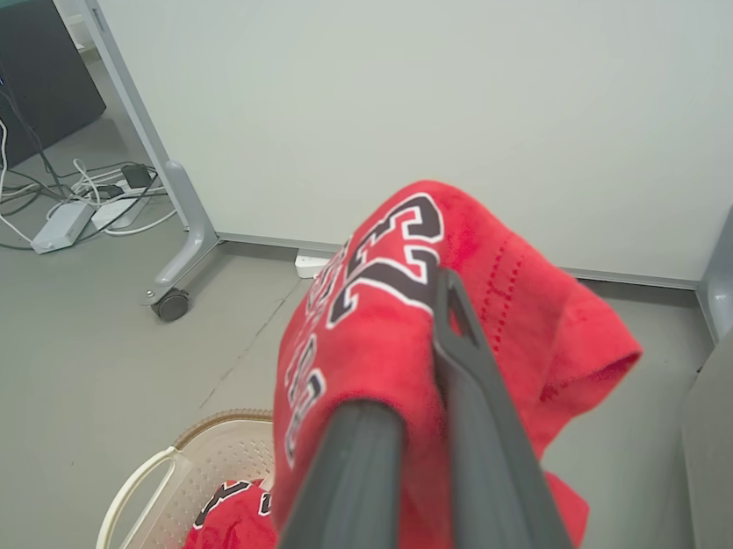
(1) Report the depth value at the point at (257, 398).
Solution: Somewhere near 0.703 meters.
(2) Report the depth value at the dark box at (2, 60).
Solution: Somewhere near 1.544 meters.
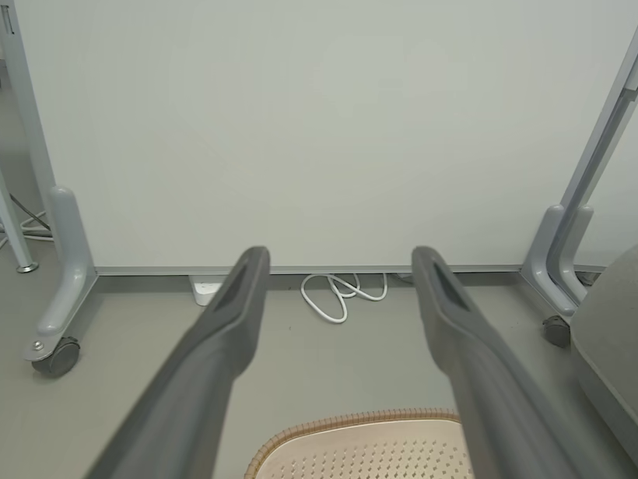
(3) Report the depth value at the basket at (362, 453).
Solution: Somewhere near 0.460 meters.
(4) Report the depth value at the point at (200, 34).
Solution: Somewhere near 0.547 meters.
